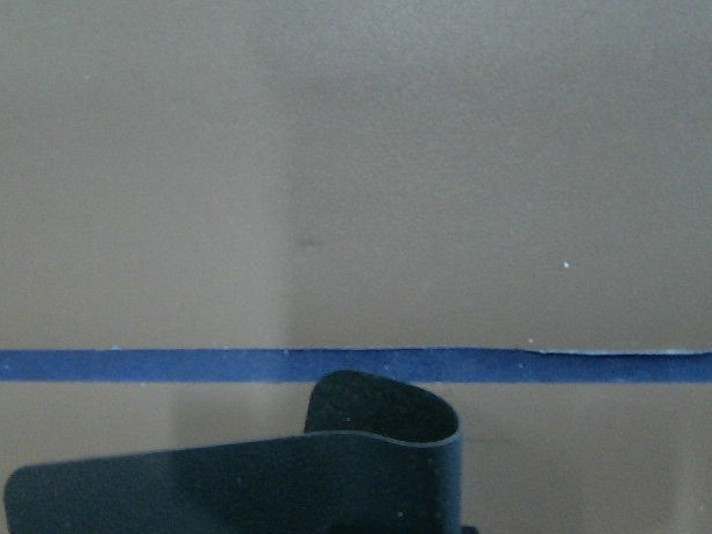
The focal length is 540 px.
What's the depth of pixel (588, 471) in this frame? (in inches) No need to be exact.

About 6 inches.

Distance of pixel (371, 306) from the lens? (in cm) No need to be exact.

About 15 centimeters.

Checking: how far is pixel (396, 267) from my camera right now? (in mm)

About 153 millimeters.

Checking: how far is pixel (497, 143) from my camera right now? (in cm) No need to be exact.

About 15 centimeters.

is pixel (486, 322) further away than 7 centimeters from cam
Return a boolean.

True

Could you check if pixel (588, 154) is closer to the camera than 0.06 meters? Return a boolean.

False

